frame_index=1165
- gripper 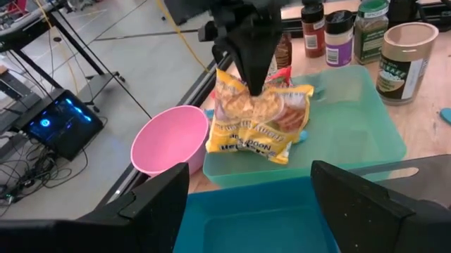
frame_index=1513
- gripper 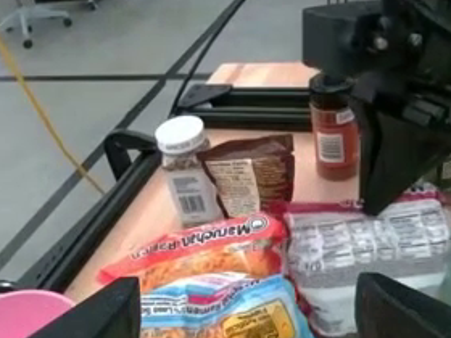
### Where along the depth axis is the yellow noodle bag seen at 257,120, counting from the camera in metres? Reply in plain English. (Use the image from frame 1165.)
In camera coordinates, the yellow noodle bag seen at 257,120 has a depth of 0.271 m.

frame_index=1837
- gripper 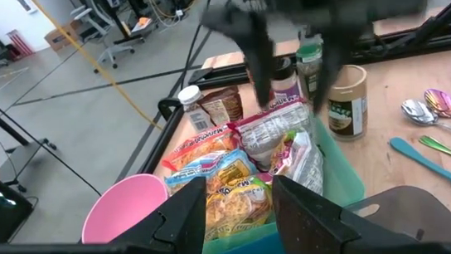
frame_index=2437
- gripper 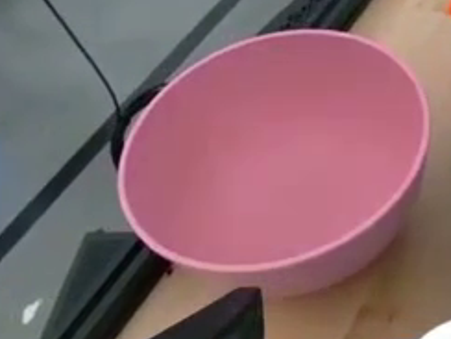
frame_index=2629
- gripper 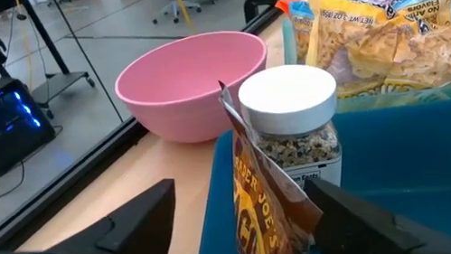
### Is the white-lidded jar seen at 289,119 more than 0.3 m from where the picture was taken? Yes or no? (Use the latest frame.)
No.

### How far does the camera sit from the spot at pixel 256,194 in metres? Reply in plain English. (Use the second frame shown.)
Seen from the camera, the spot at pixel 256,194 lies at a depth of 0.435 m.

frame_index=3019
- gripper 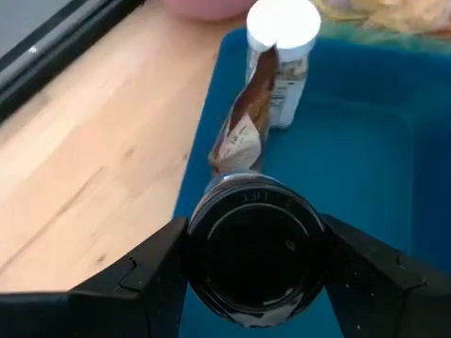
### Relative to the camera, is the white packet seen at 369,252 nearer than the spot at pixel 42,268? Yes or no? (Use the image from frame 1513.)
Yes.

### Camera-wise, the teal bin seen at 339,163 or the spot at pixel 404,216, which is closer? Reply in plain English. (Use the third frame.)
Comparing the teal bin seen at 339,163 and the spot at pixel 404,216, the smaller distance from the camera belongs to the spot at pixel 404,216.

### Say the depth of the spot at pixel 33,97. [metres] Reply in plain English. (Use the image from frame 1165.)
The spot at pixel 33,97 sits 2.039 m from the camera.

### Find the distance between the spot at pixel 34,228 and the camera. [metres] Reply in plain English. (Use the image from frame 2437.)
Looking through the camera, the spot at pixel 34,228 is about 1.704 m away.

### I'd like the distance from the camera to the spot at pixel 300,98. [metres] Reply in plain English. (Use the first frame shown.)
The distance from the camera to the spot at pixel 300,98 comes out to 0.266 m.

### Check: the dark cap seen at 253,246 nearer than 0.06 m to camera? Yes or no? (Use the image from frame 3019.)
No.

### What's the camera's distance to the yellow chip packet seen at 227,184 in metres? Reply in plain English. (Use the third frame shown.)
In camera coordinates, the yellow chip packet seen at 227,184 has a depth of 0.351 m.

